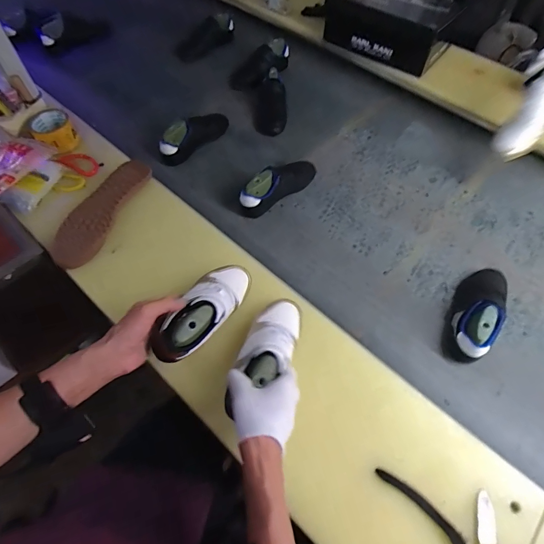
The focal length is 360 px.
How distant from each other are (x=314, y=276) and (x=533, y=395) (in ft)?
1.47

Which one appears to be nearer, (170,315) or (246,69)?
(170,315)

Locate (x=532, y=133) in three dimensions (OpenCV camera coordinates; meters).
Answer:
(0.534, -0.284, 0.747)

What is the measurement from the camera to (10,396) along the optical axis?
41.2 cm

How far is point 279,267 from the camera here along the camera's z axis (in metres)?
0.79

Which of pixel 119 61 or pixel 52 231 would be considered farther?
pixel 119 61

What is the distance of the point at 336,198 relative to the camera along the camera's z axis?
0.88 m

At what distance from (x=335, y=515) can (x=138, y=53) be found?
4.385 feet

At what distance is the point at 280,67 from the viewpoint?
3.876 ft

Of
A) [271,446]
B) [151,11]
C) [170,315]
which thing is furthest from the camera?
[151,11]

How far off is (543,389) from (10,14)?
1.58 meters

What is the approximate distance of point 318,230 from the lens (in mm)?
829

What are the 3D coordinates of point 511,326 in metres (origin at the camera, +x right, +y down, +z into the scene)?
(0.463, 0.106, 0.705)

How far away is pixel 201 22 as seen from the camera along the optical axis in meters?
1.16

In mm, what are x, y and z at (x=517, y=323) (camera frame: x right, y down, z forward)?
(477, 99, 709)

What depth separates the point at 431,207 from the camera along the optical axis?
871 millimetres

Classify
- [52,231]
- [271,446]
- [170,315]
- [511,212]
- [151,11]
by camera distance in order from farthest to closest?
[151,11], [511,212], [52,231], [170,315], [271,446]

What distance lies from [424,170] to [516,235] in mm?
264

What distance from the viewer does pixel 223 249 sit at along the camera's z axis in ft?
2.34

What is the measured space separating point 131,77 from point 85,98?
0.576 feet

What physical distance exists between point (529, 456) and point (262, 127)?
930 mm

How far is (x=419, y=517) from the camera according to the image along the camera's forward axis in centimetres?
50.3

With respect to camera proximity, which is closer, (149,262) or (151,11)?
(149,262)
